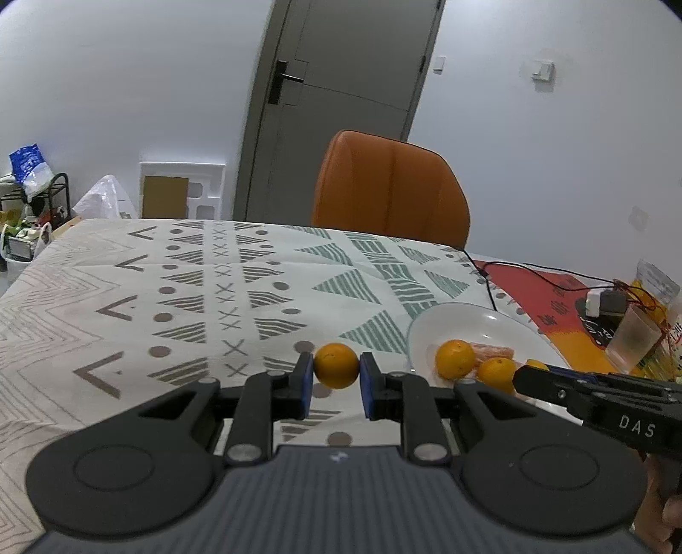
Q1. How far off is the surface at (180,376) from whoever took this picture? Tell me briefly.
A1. The range from the camera to the surface at (180,376) is 21.2 cm.

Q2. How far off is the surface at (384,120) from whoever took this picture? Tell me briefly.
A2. The range from the camera to the surface at (384,120) is 157.9 cm.

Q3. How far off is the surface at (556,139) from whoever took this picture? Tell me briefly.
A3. The range from the camera to the surface at (556,139) is 80.0 cm.

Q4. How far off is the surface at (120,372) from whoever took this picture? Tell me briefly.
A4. The range from the camera to the surface at (120,372) is 19.4 cm.

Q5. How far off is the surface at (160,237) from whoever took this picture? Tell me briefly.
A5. The range from the camera to the surface at (160,237) is 37.8 cm.

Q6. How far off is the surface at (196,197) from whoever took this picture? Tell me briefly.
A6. The range from the camera to the surface at (196,197) is 149.6 cm.

